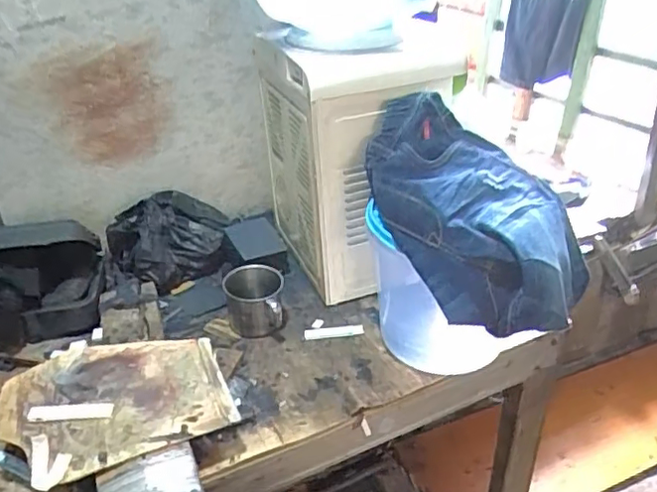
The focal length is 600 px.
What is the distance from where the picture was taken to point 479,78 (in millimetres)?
2464

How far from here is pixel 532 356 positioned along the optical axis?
0.84 metres

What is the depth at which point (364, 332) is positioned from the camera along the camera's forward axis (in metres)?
0.84

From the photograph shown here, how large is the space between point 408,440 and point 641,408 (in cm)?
74.6

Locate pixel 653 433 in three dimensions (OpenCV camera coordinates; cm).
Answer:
(93.2, 53.9, 172.7)

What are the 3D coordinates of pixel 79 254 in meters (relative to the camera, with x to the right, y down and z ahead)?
(-0.341, 0.012, 0.827)

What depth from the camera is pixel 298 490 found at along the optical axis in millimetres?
1511

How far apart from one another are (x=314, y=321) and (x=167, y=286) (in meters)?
0.24

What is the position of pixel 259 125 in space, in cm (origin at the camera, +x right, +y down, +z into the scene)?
(-12.3, -21.4, 107.1)

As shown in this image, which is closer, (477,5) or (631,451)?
(631,451)

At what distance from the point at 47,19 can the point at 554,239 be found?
71.8 centimetres

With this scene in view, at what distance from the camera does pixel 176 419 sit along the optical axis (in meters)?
0.65

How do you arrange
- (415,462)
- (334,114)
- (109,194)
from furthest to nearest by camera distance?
(415,462) > (109,194) > (334,114)

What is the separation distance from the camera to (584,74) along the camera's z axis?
6.856 ft

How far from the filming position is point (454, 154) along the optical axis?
29.05 inches

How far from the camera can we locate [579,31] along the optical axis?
86.80 inches

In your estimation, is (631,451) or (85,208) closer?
(85,208)

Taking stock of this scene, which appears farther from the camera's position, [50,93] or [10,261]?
[50,93]

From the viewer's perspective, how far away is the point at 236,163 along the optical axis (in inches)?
43.23

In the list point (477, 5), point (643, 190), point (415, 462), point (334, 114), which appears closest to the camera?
point (334, 114)

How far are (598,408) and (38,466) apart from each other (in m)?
1.64

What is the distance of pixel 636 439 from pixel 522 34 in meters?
1.51

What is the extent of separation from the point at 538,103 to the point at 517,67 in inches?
7.04
